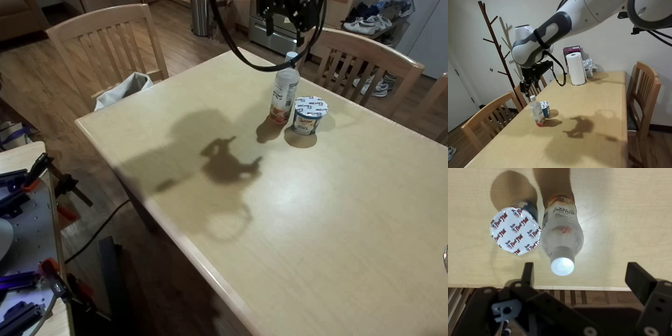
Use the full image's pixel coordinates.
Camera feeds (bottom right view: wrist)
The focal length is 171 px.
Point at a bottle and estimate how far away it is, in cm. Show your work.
Location: (563, 235)
Endpoints: (541, 231), (583, 238)
Size in pixels = sqrt((583 - 541)**2 + (238 - 231)**2) = 43 px
Actual size ~ 6.3 cm
Distance = focal length * actual size / size in pixels = 171 * 6.3 / 43 = 25.1 cm
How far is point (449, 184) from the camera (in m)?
0.362
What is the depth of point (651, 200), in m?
0.369
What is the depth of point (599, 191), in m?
0.361
